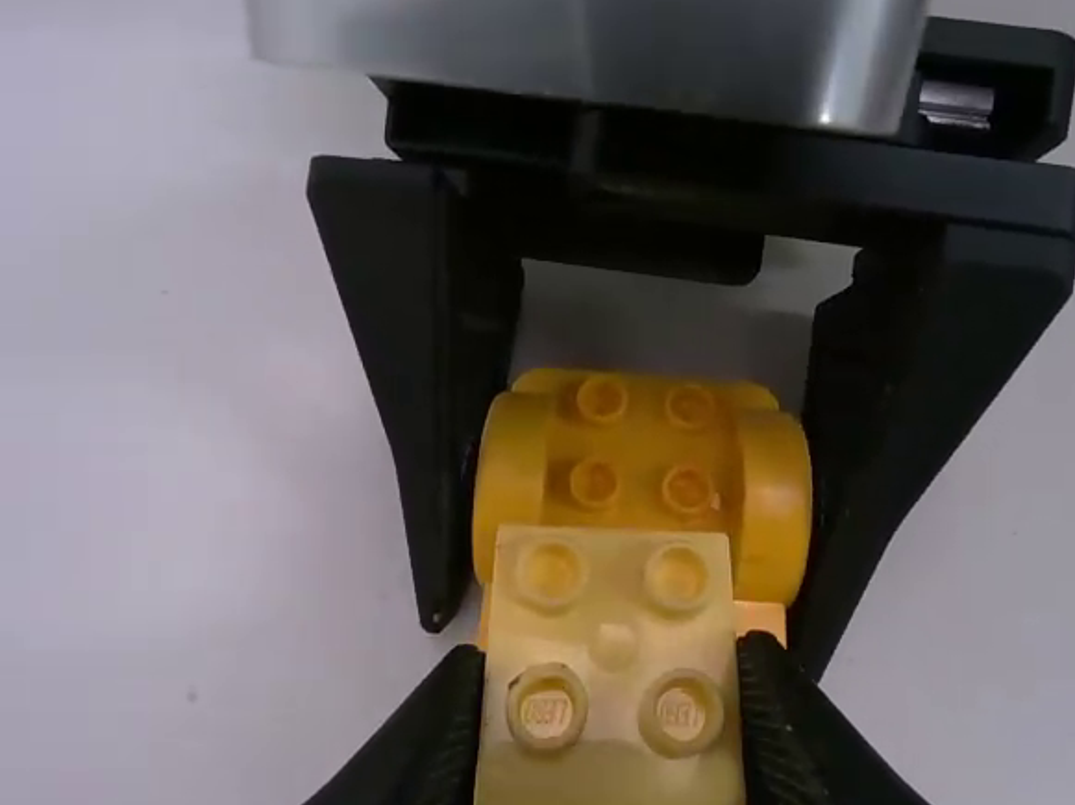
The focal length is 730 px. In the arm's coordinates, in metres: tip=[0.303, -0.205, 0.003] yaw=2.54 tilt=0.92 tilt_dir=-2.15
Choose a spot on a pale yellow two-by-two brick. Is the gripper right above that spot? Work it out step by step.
Pale yellow two-by-two brick: at (611, 644)
Going straight down, the gripper lands at: (611, 681)
Offset right in the picture ≈ 0.000 m
Offset up in the picture ≈ 0.004 m
Picture right, in the arm's axes = (cos(yaw), sin(yaw)) = (cos(2.54), sin(2.54)) = (-0.824, 0.566)
Picture up, in the arm's axes = (-sin(yaw), cos(yaw)) = (-0.566, -0.824)
Move = offset right × picture right + offset up × picture up = 0.000 × (-0.824, 0.566) + 0.004 × (-0.566, -0.824) = (-0.002, -0.003) m
New position = tip + move = (0.303, -0.205) + (-0.002, -0.003) = (0.301, -0.208) m
Distance to move = √((-0.002)² + (-0.003)²) = 0.004 m
Lined up (within 0.02 m)? 0.004 < 0.02, so yes
